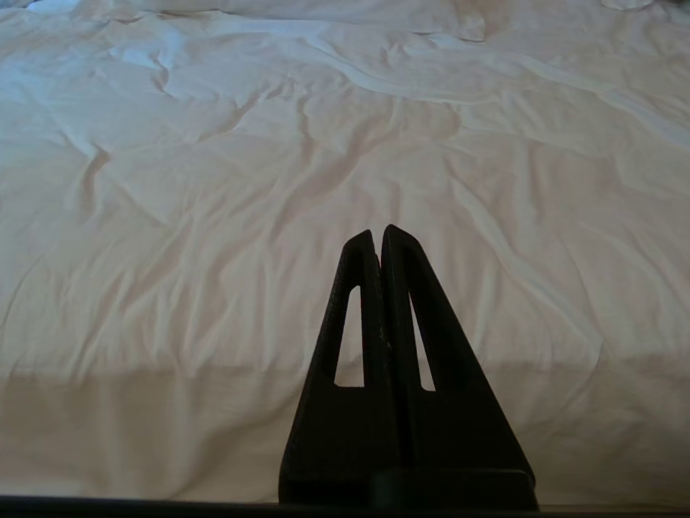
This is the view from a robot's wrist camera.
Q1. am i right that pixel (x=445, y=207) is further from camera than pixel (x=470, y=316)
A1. Yes.

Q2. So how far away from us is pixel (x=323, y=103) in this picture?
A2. About 666 millimeters.

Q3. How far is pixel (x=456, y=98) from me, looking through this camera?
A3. About 668 millimeters.

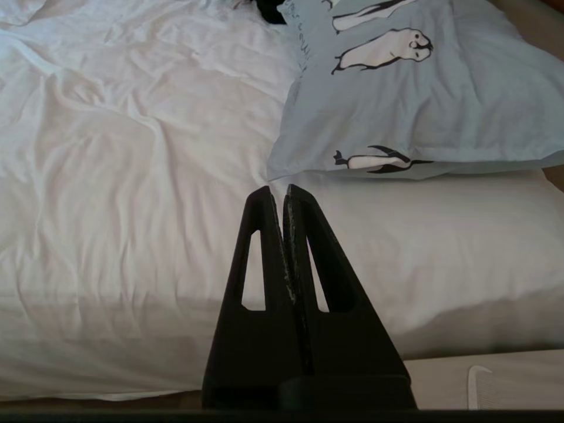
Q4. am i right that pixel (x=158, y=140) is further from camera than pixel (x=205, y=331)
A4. Yes.

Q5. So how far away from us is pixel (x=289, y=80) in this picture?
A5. About 678 millimeters.

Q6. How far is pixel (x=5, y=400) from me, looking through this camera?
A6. About 477 millimeters.

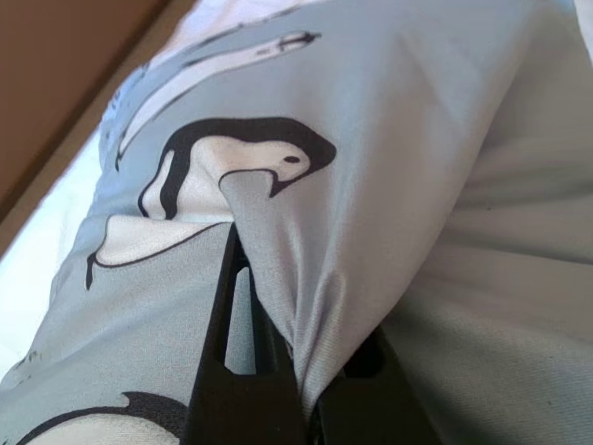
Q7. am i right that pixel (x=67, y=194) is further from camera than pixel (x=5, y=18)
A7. No.

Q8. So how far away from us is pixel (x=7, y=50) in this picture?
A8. About 1329 millimeters.

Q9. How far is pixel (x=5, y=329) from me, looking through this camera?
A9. About 525 millimeters.

